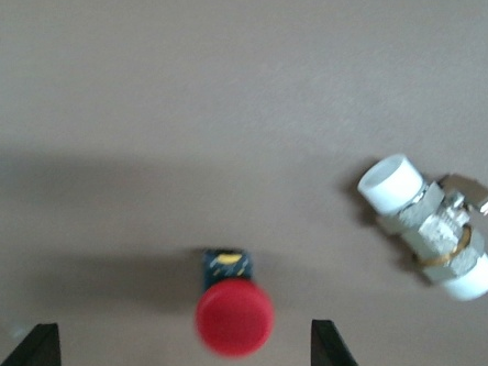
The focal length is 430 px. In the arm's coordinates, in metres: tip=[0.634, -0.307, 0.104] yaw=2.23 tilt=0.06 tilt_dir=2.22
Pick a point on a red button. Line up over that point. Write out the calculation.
Red button: pixel (234, 318)
Spot straight below the gripper: (188, 252)
Error right in the picture: about 0.021 m
Error up in the picture: about -0.012 m
Picture right, in the arm's axes = (cos(yaw), sin(yaw)) = (cos(2.23), sin(2.23)) = (-0.612, 0.790)
Picture up, in the arm's axes = (-sin(yaw), cos(yaw)) = (-0.790, -0.612)
Move = error right * picture right + error up * picture up = 0.021 * (-0.612, 0.790) + (-0.012) * (-0.790, -0.612) = (-0.003, 0.024) m
New position = tip + move = (0.634, -0.307) + (-0.003, 0.024) = (0.631, -0.283) m
Distance to move = sqrt((-0.003)^2 + 0.024^2) = 0.024 m
Lined up already (within 0.02 m)? 0.024 >= 0.02, so no
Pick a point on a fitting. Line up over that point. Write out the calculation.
Fitting: pixel (428, 228)
Spot straight below the gripper: (188, 252)
Error right in the picture: about 0.140 m
Error up in the picture: about 0.018 m
Picture right, in the arm's axes = (cos(yaw), sin(yaw)) = (cos(2.23), sin(2.23)) = (-0.612, 0.790)
Picture up, in the arm's axes = (-sin(yaw), cos(yaw)) = (-0.790, -0.612)
Move = error right * picture right + error up * picture up = 0.140 * (-0.612, 0.790) + 0.018 * (-0.790, -0.612) = (-0.100, 0.100) m
New position = tip + move = (0.634, -0.307) + (-0.100, 0.100) = (0.534, -0.207) m
Distance to move = sqrt((-0.100)^2 + 0.100^2) = 0.141 m
Lined up already (within 0.02 m)? 0.141 >= 0.02, so no
